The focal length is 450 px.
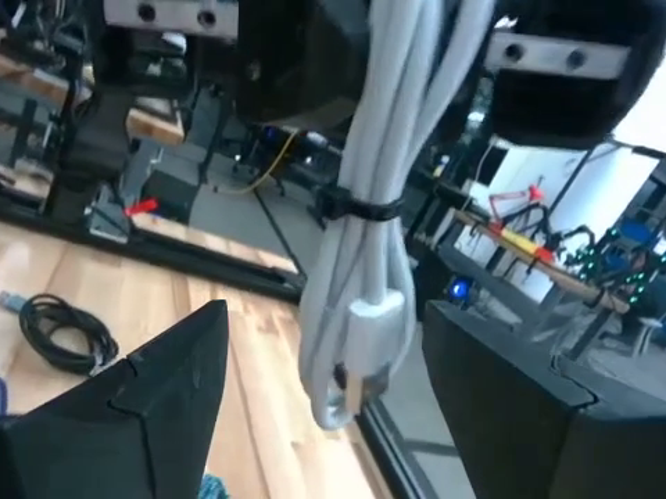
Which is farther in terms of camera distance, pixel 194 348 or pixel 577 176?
pixel 577 176

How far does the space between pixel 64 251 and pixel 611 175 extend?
4133 millimetres

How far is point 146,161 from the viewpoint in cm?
158.5

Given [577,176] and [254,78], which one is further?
[577,176]

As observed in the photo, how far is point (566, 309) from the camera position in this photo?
312.2cm

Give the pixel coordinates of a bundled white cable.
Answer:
(385,167)

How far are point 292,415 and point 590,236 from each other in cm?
360.7

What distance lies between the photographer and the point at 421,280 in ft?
11.853

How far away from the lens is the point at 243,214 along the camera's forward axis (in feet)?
12.541

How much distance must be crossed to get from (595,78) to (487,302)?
3565 millimetres

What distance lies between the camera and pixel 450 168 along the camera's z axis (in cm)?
421.7

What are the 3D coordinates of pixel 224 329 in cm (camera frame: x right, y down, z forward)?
(-2.4, 1.8, 9.9)

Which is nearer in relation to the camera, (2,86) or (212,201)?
(2,86)

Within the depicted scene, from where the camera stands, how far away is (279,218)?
421.6cm

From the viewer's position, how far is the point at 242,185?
4.526m

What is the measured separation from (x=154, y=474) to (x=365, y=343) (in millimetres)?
52

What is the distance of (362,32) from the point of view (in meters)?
0.095

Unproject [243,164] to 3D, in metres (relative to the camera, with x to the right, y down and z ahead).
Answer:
(-0.938, -0.887, 4.638)
